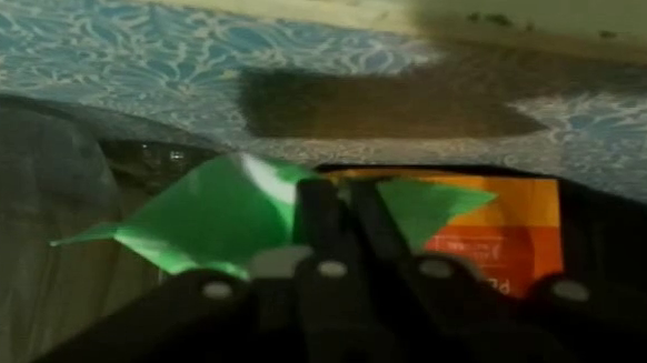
Query: How far into the scene is the orange packet @ [507, 237], counting from the camera, in cm? Number only.
Result: 30.6
Query: Straight-line distance, the surface at [549, 210] to the surface at [324, 127], in cm? Number only.
Result: 9.7
Query: closer to camera: the surface at [241, 302] or the green sachet @ [201, 213]?
Result: surface at [241, 302]
Query: Determine the distance from the green sachet @ [201, 213] to the orange packet @ [507, 237]. Answer in cm. Number only.
Result: 15.4
Query: how far is it the surface at [317, 32] to the surface at [276, 150]
Answer in cm. Number only.
Result: 13.4
Query: Could you estimate how far the surface at [221, 235] is from the camera, in cm? Number only.
Result: 18.0
